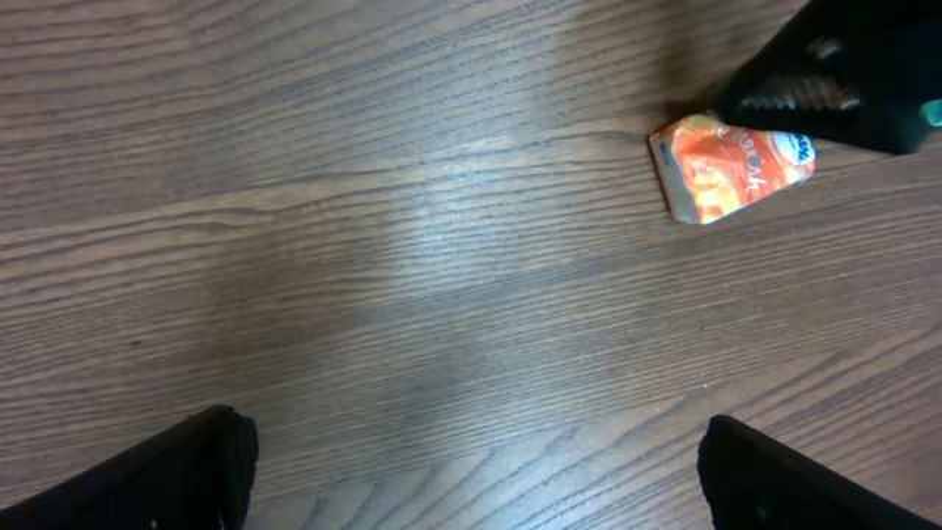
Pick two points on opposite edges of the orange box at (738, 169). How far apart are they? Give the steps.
Real size: about 4.7 cm
Opposite edges: (715, 118), (752, 201)
Apparent size = sqrt((752 - 715)^2 + (201 - 118)^2) = 91 px
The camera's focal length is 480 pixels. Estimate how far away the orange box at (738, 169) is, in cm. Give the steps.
Distance from the camera = focal length * real size / apparent size = 480 * 4.7 / 91 = 24.8 cm
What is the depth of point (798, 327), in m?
0.288
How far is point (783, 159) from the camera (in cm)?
23.9
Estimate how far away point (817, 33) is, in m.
0.168
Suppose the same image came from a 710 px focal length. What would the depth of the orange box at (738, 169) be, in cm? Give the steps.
Distance from the camera = focal length * real size / apparent size = 710 * 4.7 / 91 = 36.7 cm
